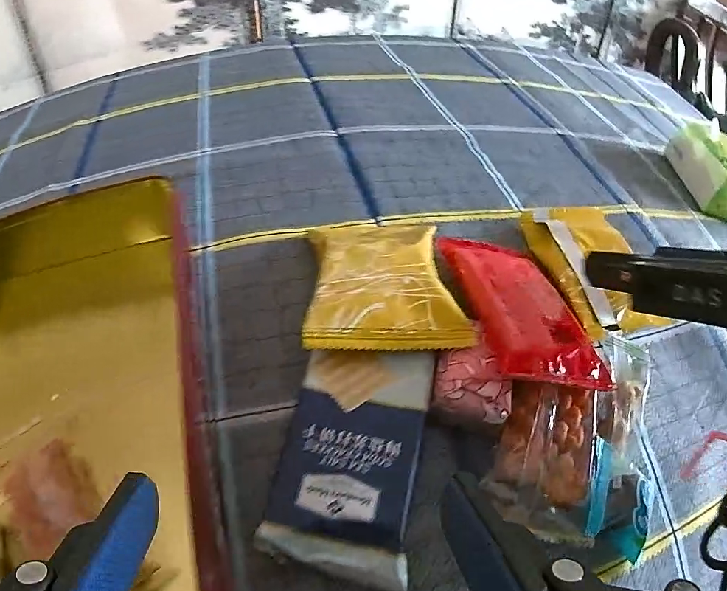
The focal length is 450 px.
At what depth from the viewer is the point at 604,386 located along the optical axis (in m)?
0.178

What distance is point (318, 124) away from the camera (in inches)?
13.73

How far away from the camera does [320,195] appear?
11.34 inches

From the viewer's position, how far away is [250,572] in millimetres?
146

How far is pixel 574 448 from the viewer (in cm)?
17.0

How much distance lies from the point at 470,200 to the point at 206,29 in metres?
0.810

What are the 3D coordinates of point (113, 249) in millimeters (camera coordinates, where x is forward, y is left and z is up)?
(239, 146, 31)

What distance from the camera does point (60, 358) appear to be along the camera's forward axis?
0.197m

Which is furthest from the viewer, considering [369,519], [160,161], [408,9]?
[408,9]

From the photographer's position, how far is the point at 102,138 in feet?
1.100

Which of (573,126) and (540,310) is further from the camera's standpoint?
(573,126)

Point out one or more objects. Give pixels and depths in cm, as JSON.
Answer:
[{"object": "navy packet", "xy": [351, 455], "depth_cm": 16.6}, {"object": "orange packet", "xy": [49, 485], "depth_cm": 13.8}, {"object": "red packet", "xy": [523, 313], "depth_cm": 19.7}, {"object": "gold pouch", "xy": [383, 292], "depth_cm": 20.1}]

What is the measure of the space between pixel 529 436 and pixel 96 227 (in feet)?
0.805

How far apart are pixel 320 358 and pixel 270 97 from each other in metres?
0.285

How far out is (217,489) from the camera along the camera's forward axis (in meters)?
0.167

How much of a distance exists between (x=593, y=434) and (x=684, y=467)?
0.082 meters

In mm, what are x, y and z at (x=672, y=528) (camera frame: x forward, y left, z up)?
(166, -160, -106)

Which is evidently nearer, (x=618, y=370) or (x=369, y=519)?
(x=369, y=519)
